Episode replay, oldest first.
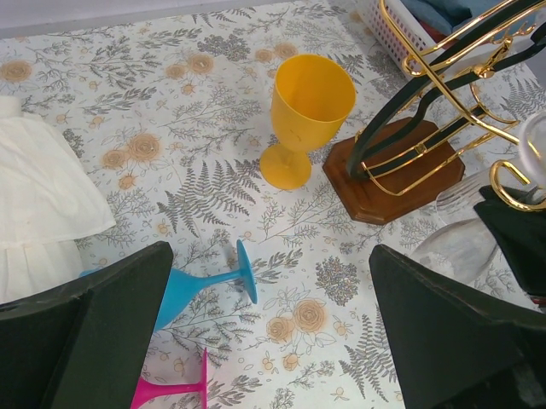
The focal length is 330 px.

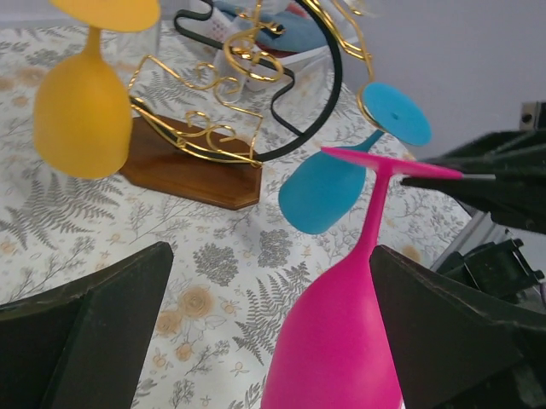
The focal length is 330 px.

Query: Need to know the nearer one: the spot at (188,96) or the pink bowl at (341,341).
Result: The pink bowl at (341,341)
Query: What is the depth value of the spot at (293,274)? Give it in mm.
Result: Roughly 476 millimetres
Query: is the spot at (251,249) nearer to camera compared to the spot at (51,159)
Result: No
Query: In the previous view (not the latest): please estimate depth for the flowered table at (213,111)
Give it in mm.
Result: Roughly 492 millimetres
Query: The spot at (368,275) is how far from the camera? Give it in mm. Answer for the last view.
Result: Roughly 182 millimetres
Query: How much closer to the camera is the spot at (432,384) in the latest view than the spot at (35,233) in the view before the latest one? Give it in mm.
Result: 272 millimetres
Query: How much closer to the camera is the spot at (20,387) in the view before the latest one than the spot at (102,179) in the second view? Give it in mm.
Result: 374 millimetres
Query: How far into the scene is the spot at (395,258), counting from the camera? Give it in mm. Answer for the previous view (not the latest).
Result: Roughly 121 millimetres
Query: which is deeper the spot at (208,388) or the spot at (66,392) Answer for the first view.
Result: The spot at (208,388)
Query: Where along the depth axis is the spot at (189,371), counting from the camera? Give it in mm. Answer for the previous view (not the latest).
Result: Roughly 364 millimetres
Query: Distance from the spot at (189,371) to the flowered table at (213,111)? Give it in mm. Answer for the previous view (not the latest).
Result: Roughly 350 millimetres
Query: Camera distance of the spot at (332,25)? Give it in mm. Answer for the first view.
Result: Roughly 599 millimetres
